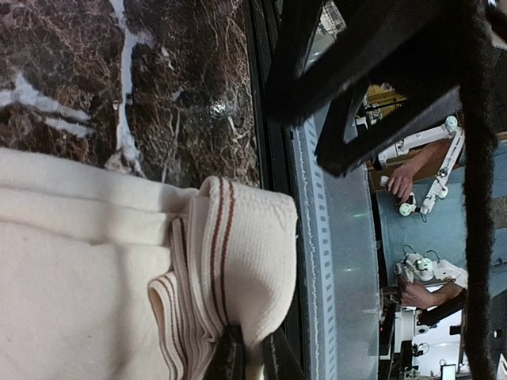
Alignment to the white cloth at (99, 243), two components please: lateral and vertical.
0.045 m to the left / 0.045 m up
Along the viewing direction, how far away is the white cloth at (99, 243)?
About 0.070 m
